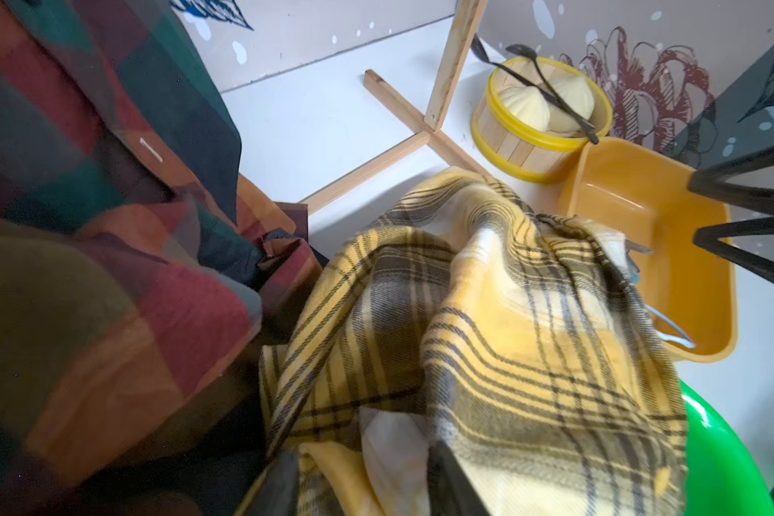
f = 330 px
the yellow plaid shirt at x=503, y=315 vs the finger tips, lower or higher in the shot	Higher.
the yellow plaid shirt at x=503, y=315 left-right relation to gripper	Right.
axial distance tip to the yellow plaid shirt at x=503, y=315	8.5cm.
